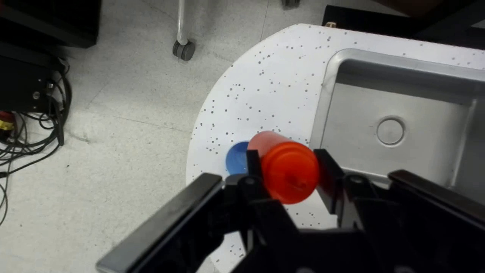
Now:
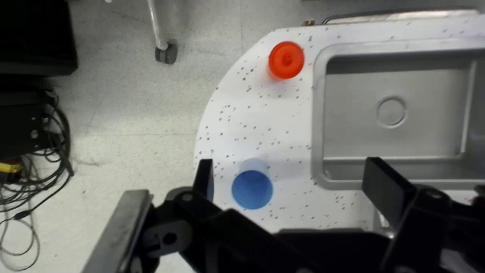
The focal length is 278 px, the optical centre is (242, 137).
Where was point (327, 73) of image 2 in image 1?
[337, 78]
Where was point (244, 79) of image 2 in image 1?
[259, 62]
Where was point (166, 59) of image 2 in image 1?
[182, 55]
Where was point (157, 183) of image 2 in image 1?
[142, 173]
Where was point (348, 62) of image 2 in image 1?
[359, 73]
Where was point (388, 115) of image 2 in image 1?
[386, 133]
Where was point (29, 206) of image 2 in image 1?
[9, 168]
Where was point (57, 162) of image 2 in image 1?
[50, 130]
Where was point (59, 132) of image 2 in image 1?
[60, 101]
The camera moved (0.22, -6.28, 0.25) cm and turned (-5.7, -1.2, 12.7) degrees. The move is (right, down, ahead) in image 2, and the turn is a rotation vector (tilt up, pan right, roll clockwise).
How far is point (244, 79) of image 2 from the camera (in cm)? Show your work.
In image 1: (259, 62)
Lens distortion: small
With the camera's turn undone = (259, 62) rotated by (5.7, 1.2, -12.7) degrees = (245, 29)
Parallax in y = 29 - 79 = -50 px
Pixels from centre = 29 - 137 = -108 px
Depth = (focal length · move down - pixels from centre · move ahead) / parallax = (278 · (-6.28) - (-108) · 0.25) / (-50) = (-1745.84 - (-27)) / (-50) = -1718.84 / (-50) = 34.4 cm
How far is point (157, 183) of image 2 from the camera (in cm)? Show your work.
In image 1: (142, 173)
Lens distortion: small
With the camera's turn undone = (142, 173) rotated by (5.7, 1.2, -12.7) degrees = (157, 165)
Parallax in y = 165 - 183 = -18 px
Pixels from centre = 165 - 137 = 28 px
Depth = (focal length · move down - pixels from centre · move ahead) / parallax = (278 · (-6.28) - 28 · 0.25) / (-18) = (-1745.84 - 7) / (-18) = -1752.84 / (-18) = 97.4 cm
